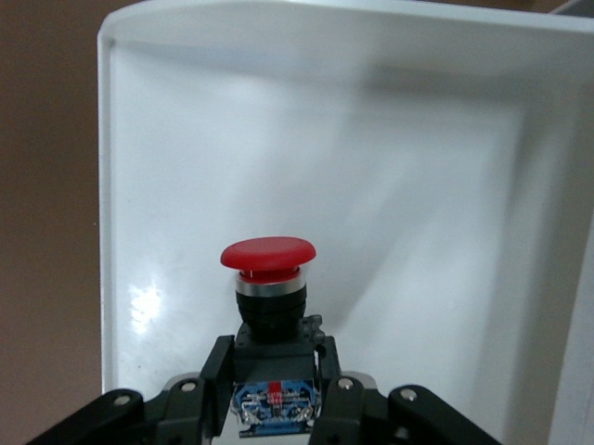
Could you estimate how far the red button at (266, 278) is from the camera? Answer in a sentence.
The estimated depth of the red button at (266, 278) from the camera is 0.144 m.

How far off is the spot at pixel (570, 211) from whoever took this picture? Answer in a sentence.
The distance between the lens and the spot at pixel (570, 211) is 0.236 m.

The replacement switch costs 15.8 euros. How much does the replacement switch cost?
The replacement switch costs 15.8 euros.

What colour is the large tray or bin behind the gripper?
The large tray or bin is white.

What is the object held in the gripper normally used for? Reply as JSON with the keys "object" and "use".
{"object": "emergency stop button", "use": "pressing to quickly stop a machine"}

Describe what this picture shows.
A black robot gripper holds a push button with a mushroom-shaped top in front of a large, empty tray or bin.

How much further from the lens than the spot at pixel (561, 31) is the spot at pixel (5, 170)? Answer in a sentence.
From the viewpoint, the spot at pixel (5, 170) is farther than the spot at pixel (561, 31) by approximately 0.136 m.

